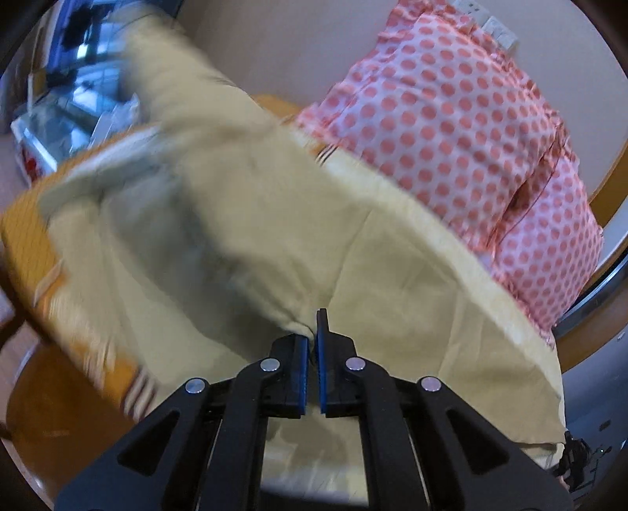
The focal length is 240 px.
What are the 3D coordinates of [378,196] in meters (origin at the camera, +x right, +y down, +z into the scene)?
(0.099, -0.092, 0.347)

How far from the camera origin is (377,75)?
0.357m

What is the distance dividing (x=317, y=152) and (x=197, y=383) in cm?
35.7

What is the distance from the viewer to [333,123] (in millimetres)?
422

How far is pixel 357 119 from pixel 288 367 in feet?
1.430

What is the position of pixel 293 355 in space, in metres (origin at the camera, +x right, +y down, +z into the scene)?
(-0.007, 0.036, 0.084)

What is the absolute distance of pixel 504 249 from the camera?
444 millimetres

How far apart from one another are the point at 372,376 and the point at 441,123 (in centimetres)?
45.2

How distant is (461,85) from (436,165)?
18.2 cm

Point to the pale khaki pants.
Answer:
[220, 219]

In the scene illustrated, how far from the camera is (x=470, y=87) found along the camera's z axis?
0.299 m

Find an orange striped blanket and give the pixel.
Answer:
(28, 244)

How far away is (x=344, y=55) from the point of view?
1.325 ft

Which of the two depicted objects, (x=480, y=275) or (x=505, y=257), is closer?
(x=480, y=275)

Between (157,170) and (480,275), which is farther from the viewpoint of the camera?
(480,275)

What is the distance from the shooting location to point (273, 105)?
0.426 m

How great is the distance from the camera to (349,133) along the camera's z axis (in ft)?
1.339

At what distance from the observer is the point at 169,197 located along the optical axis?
0.131 meters
